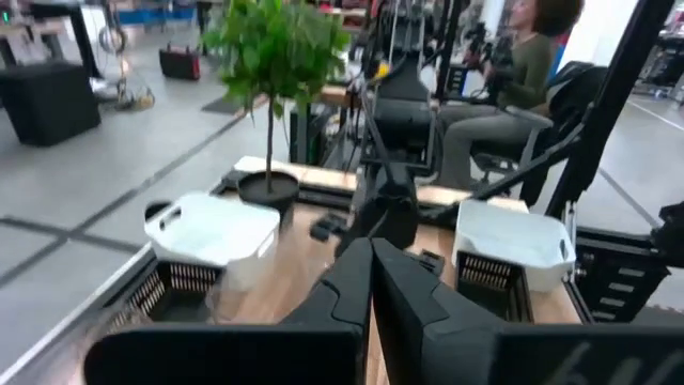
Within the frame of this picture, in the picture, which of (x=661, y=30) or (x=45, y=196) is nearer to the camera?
(x=661, y=30)

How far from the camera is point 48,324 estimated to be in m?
1.472

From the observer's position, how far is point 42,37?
3.099 metres

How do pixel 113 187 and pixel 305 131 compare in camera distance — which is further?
pixel 113 187

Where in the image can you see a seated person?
(517, 74)

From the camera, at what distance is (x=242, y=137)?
3363 millimetres

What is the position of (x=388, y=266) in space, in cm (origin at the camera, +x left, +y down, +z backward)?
(-1.0, 1.7, -8.2)

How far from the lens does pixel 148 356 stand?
3.3cm

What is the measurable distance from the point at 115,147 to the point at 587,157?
11.242 feet

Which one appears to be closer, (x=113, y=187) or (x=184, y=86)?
(x=113, y=187)

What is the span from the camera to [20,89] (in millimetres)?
2655

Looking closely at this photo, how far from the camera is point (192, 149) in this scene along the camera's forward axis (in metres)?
3.076

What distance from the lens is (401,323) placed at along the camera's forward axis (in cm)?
7.1

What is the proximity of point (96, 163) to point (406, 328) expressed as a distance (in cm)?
334.5

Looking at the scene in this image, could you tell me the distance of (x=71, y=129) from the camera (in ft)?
9.936

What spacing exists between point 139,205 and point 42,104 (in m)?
1.424

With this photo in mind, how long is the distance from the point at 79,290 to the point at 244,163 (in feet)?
4.321

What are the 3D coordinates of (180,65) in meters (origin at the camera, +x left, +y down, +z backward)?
(2.305, -1.821, -4.824)
